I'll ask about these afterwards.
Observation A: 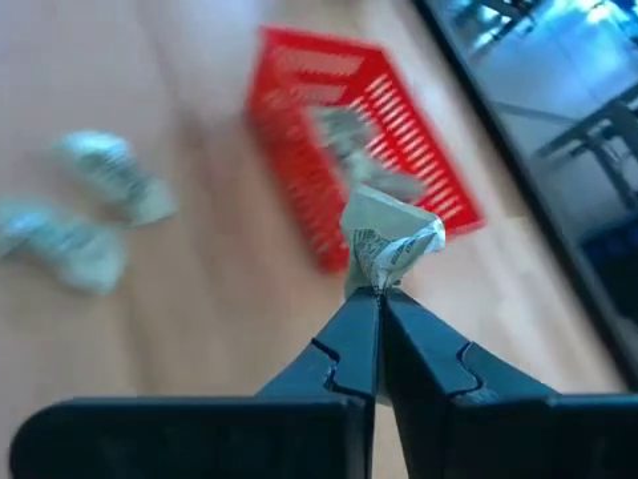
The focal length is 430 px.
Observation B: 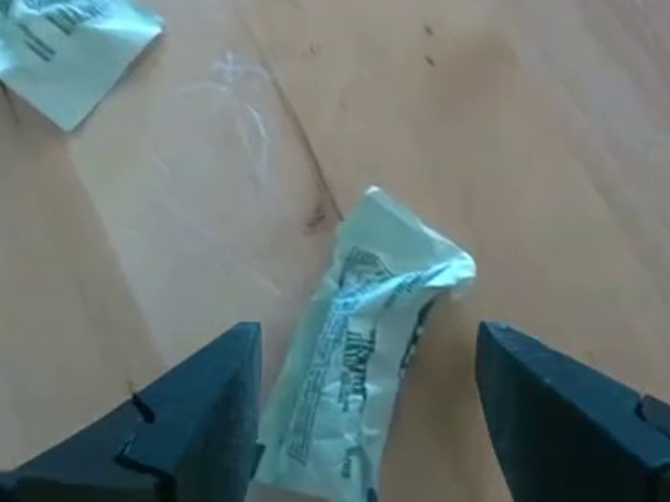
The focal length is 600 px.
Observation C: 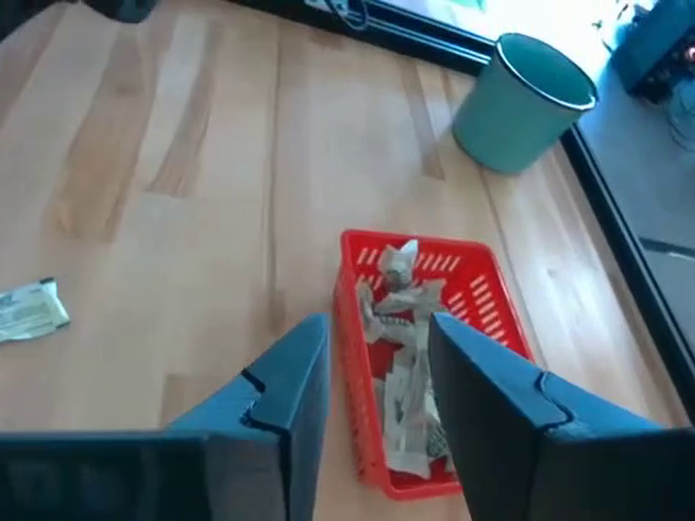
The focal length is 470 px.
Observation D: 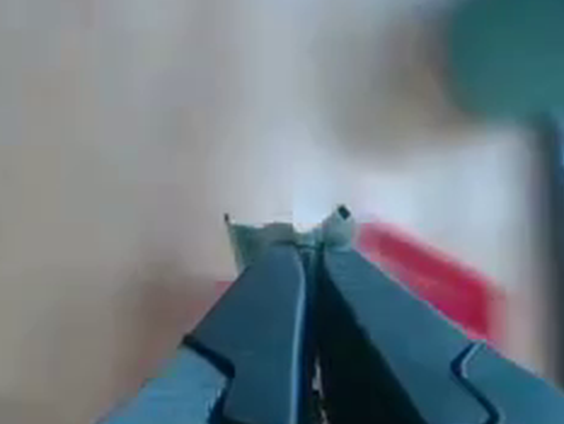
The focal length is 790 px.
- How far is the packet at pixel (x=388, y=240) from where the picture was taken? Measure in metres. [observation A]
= 0.109
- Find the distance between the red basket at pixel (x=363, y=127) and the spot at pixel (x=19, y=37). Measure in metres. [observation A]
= 0.195
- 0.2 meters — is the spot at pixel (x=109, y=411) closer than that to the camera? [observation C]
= No
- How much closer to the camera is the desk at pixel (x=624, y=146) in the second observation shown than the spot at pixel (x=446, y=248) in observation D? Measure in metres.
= 0.320
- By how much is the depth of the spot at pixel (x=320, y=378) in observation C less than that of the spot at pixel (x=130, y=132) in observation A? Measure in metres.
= 0.147
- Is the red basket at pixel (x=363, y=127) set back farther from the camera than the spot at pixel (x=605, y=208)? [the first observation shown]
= No
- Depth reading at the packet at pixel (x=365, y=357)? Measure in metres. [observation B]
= 0.107
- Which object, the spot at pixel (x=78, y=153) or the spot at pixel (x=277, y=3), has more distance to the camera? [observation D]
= spot at pixel (x=277, y=3)
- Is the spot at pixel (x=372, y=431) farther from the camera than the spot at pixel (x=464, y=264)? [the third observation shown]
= No
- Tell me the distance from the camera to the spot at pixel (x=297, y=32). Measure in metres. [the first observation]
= 0.261
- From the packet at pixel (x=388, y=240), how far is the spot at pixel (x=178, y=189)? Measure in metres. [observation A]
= 0.158
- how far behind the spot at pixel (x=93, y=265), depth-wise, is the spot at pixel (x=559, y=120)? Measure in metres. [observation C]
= 0.147
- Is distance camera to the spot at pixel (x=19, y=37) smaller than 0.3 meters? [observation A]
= Yes
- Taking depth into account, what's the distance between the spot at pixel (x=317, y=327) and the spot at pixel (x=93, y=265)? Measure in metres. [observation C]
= 0.234
